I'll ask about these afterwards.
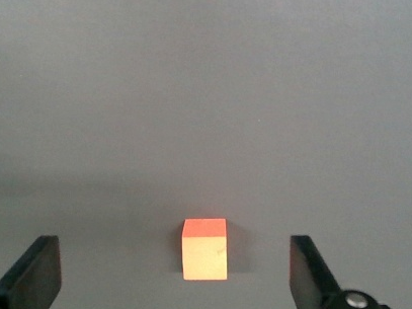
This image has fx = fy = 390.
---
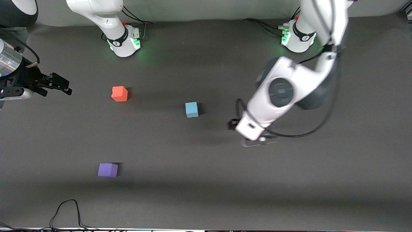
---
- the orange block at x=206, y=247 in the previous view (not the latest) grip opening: 6.2 centimeters
